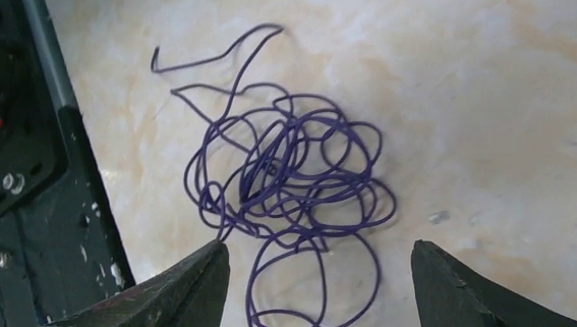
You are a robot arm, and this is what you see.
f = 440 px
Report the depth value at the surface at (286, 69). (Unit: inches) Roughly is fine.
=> ~10 in
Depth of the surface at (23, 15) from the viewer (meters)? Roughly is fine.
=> ~0.36 m
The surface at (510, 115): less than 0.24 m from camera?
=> Yes
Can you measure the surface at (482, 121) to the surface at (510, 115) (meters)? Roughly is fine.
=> ~0.01 m
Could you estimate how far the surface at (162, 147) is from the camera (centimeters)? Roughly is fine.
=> ~27 cm
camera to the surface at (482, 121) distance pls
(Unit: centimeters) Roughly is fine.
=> ~19 cm
